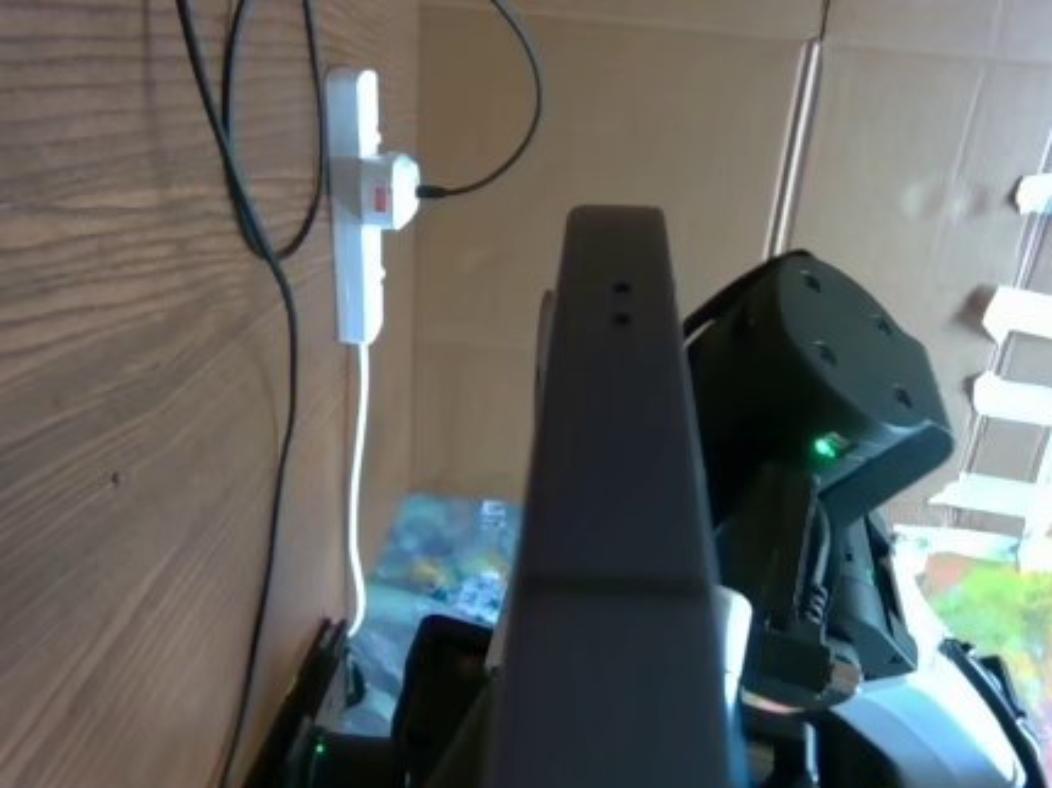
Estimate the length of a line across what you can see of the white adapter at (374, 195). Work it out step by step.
Actual span ≈ 19.3 cm
Opposite edges: (367, 69), (382, 323)
Span in the image = √((382 − 367)² + (323 − 69)²) = 254 px
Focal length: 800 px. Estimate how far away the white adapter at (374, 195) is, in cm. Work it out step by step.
Depth = focal length × actual span / span in the image = 800 × 19.3 / 254 = 60.8 cm
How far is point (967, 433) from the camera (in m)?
1.033
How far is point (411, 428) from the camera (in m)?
1.023
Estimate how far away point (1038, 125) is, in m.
0.895
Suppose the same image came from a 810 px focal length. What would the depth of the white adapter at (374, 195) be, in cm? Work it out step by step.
Depth = focal length × actual span / span in the image = 810 × 19.3 / 254 = 61.5 cm
